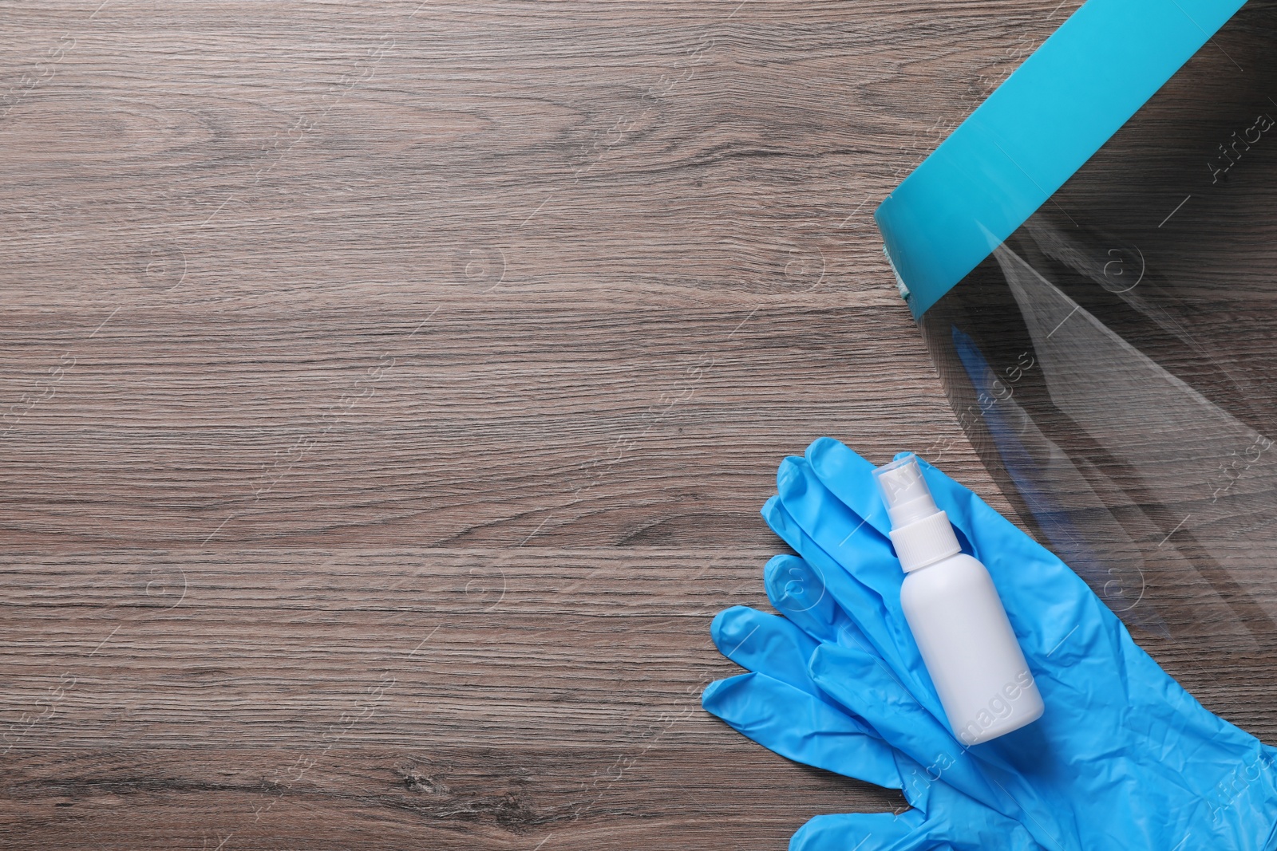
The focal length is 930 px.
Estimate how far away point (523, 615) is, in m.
0.37
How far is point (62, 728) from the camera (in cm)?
37.3
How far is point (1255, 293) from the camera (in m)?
0.25
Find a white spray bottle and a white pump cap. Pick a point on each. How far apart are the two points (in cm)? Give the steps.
White spray bottle: pixel (955, 615), depth ≈ 33.3 cm
White pump cap: pixel (915, 516), depth ≈ 33.9 cm
Gap in the image plane ≈ 3.7 cm
Depth gap = 33.9 - 33.3 = 0.6 cm
Straight-line distance = √(gap in the image plane² + depth gap²) = √(3.7² + 0.6²) = 3.7 cm
